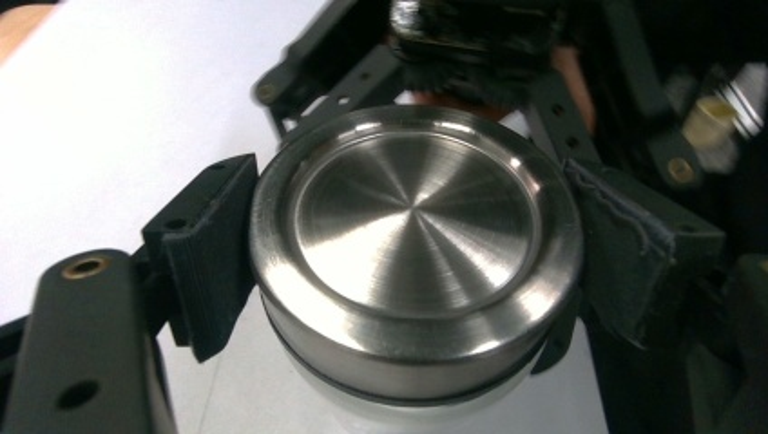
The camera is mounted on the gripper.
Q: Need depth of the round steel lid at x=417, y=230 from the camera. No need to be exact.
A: About 8 cm from the camera.
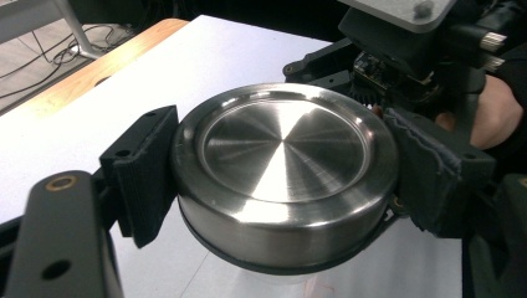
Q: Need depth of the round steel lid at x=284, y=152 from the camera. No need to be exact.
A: About 9 cm from the camera.
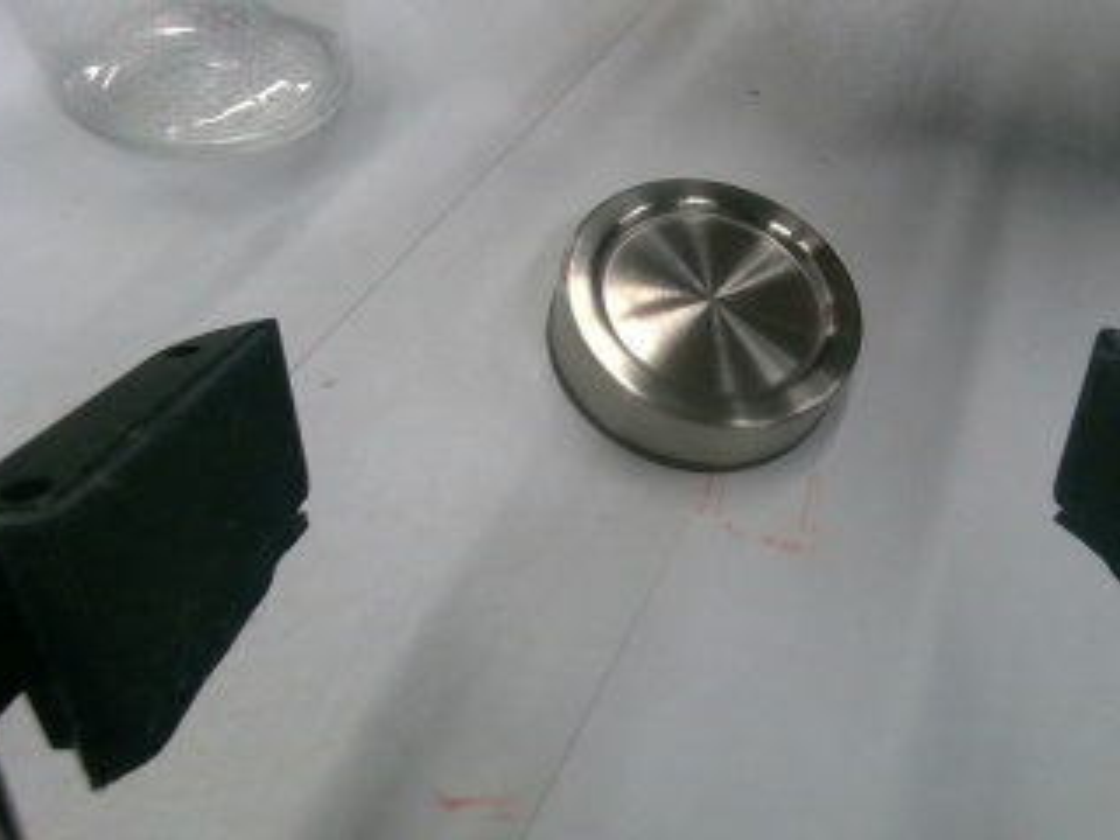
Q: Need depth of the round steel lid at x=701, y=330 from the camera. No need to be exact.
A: About 17 cm from the camera.
